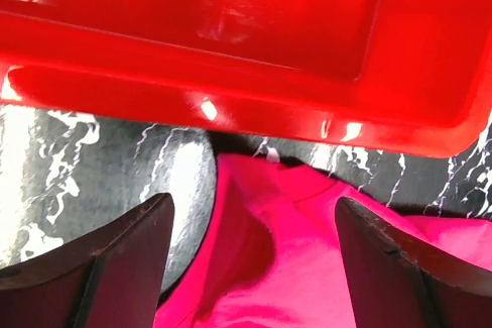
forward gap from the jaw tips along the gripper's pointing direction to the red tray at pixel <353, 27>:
10.7 centimeters
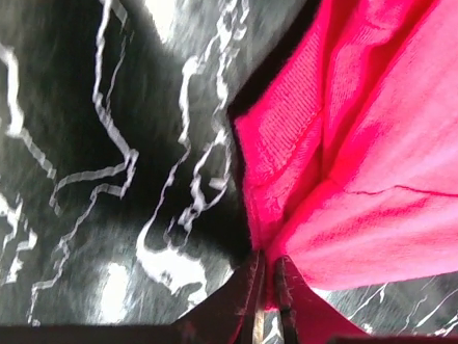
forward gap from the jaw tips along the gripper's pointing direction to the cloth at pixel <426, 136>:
3.1 centimeters
